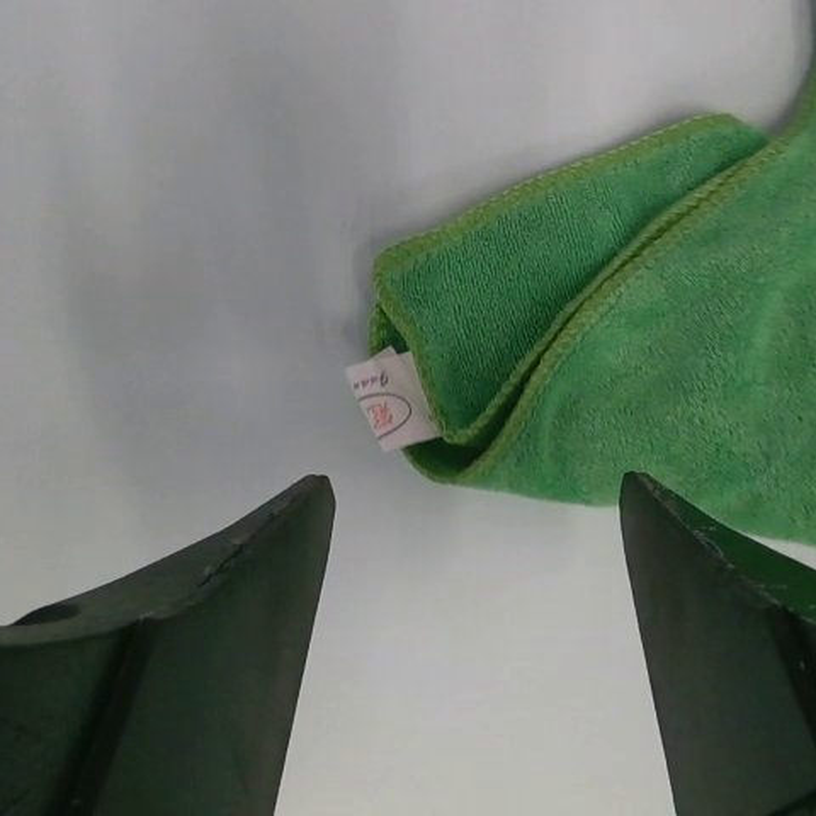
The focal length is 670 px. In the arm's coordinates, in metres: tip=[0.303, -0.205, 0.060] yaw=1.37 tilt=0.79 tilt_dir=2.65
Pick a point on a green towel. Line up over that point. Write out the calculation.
Green towel: pixel (772, 327)
Where the gripper would land: (436, 458)
Offset right in the picture: about 0.096 m
Offset up in the picture: about 0.036 m
Picture right, in the arm's axes = (cos(yaw), sin(yaw)) = (cos(1.37), sin(1.37)) = (0.199, 0.980)
Picture up, in the arm's axes = (-sin(yaw), cos(yaw)) = (-0.980, 0.199)
Move = offset right * picture right + offset up * picture up = 0.096 * (0.199, 0.980) + 0.036 * (-0.980, 0.199) = (-0.016, 0.101) m
New position = tip + move = (0.303, -0.205) + (-0.016, 0.101) = (0.287, -0.104) m
Distance to move = sqrt((-0.016)^2 + 0.101^2) = 0.102 m
Already lined up (within 0.02 m)? 0.102 >= 0.02, so no
